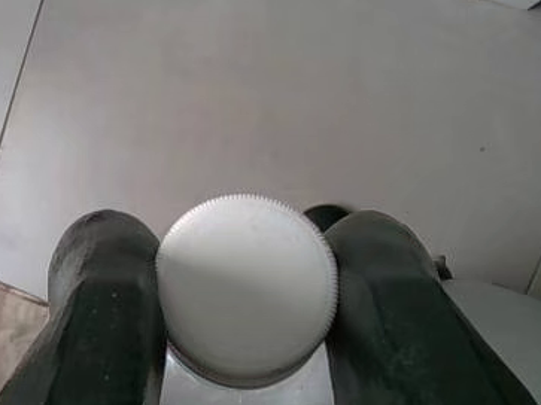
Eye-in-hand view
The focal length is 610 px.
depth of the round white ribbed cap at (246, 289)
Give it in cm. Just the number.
8.3
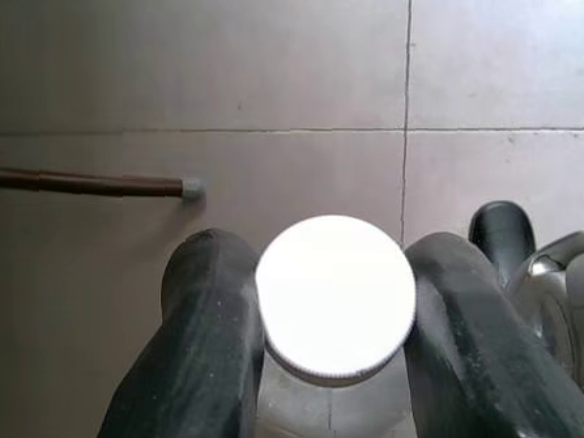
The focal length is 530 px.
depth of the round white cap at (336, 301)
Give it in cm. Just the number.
8.4
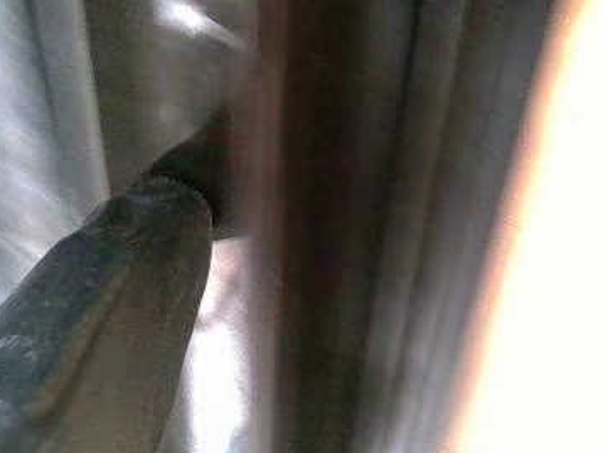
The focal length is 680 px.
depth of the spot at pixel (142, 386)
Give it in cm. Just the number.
7.4
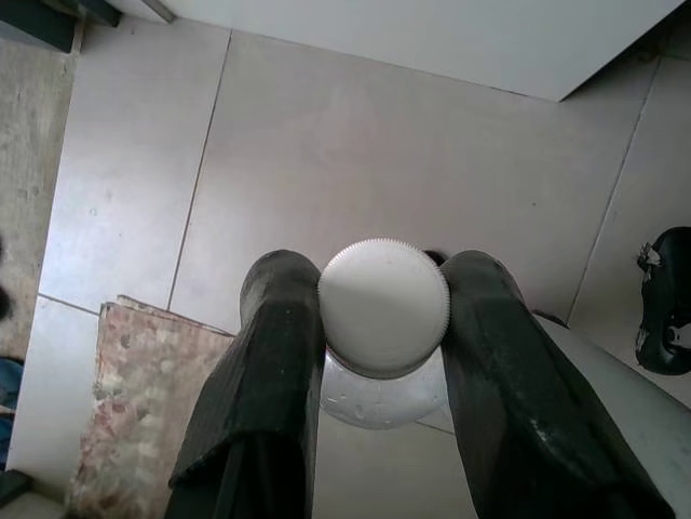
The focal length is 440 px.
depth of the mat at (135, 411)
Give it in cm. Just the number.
74.3
